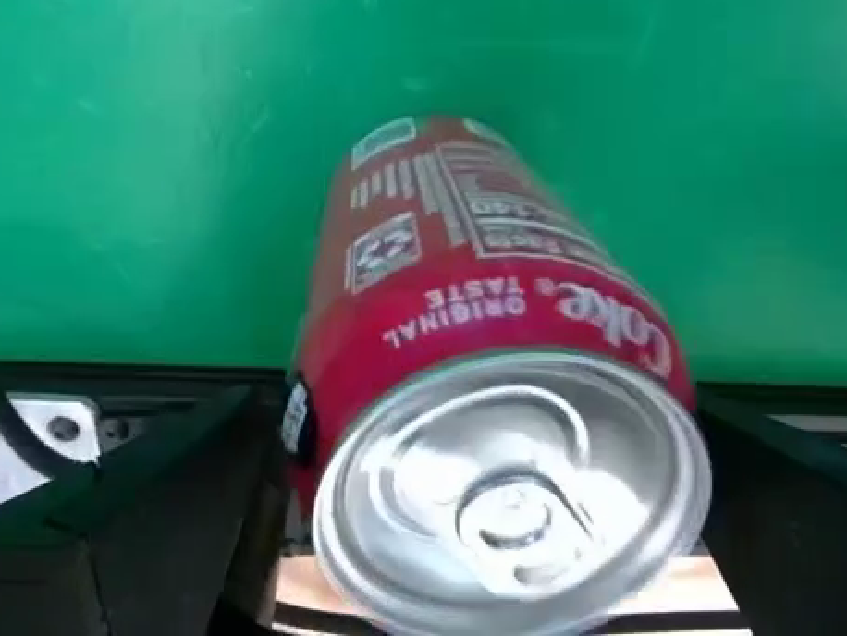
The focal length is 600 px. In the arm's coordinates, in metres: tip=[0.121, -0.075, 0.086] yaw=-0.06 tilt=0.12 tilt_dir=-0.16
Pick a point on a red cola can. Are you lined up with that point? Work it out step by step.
Red cola can: pixel (494, 442)
Where the gripper would land: (462, 413)
Offset right in the image ≈ -0.004 m
Offset up in the image ≈ 0.016 m (measured parallel to the ground, though from here the point appears below the landing spot)
Image right, in the arm's axes = (cos(yaw), sin(yaw)) = (cos(-0.06), sin(-0.06)) = (0.998, -0.060)
Image up, in the arm's axes = (-sin(yaw), cos(yaw)) = (0.060, 0.998)
Move = offset right × image right + offset up × image up = -0.004 × (0.998, -0.060) + 0.016 × (0.060, 0.998) = (-0.003, 0.016) m
New position = tip + move = (0.121, -0.075) + (-0.003, 0.016) = (0.118, -0.059) m
Length of the move = √((-0.003)² + 0.016²) = 0.016 m
Lined up (within 0.02 m)? 0.016 < 0.02, so yes
